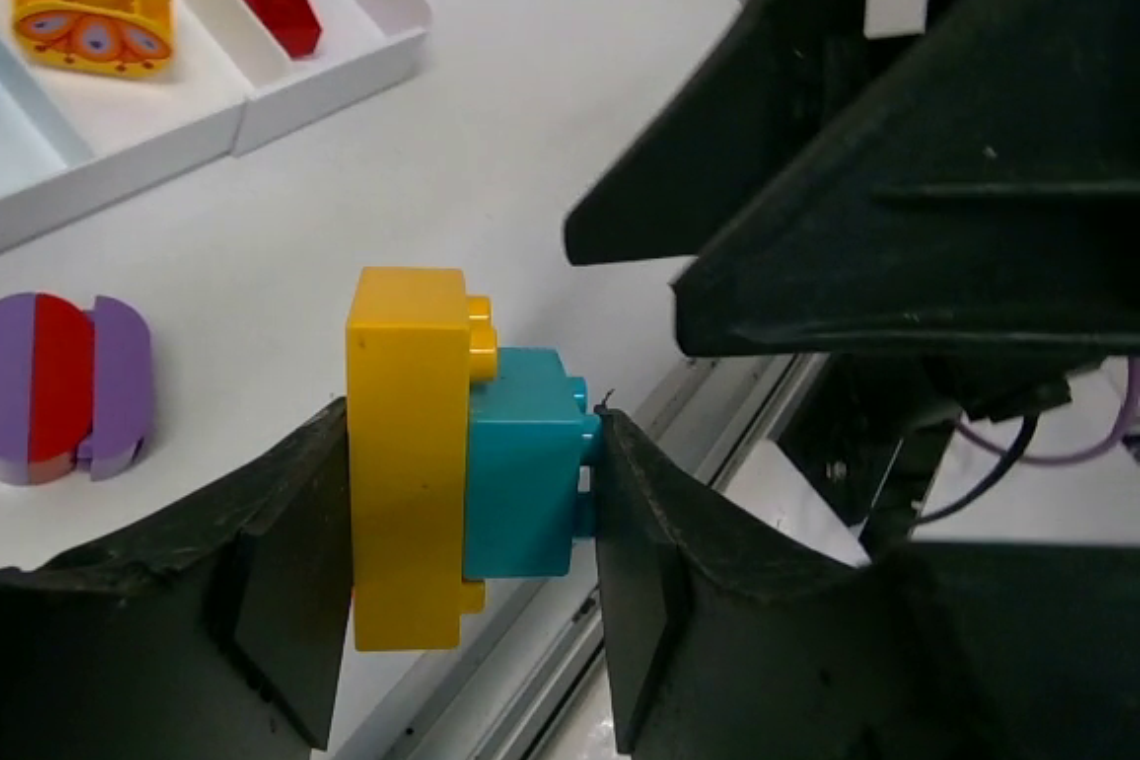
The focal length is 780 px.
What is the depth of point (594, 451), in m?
0.133
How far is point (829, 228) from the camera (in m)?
0.113
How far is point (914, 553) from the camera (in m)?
0.037
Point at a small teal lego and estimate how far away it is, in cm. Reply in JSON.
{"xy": [533, 429], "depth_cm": 12.6}
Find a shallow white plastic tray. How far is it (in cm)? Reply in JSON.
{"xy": [60, 143], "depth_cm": 32.3}
